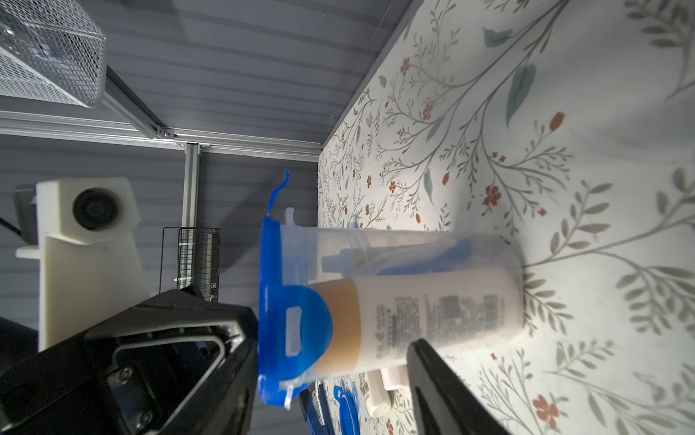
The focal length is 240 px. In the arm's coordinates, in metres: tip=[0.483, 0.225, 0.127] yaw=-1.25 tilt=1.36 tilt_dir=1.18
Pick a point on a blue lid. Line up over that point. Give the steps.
Blue lid: at (281, 367)
Where the gripper would land: (338, 352)
Gap right in the image ≈ -0.003 m
Gap up in the image ≈ -0.004 m
Image right, in the arm's axes = (cos(yaw), sin(yaw)) = (cos(-1.25), sin(-1.25)) = (0.315, -0.949)
Image up, in the arm's axes = (-sin(yaw), cos(yaw)) = (0.949, 0.315)
Move = gap right · image right + gap up · image up = -0.003 · (0.315, -0.949) + (-0.004) · (0.949, 0.315) = (-0.005, 0.002) m
Target = tip + move = (0.483, 0.225) + (-0.005, 0.002) = (0.478, 0.227) m
Distance to move = √((-0.005)² + 0.002²) = 0.005 m
Lined up before the move (within 0.02 m)? 0.005 < 0.02, so yes
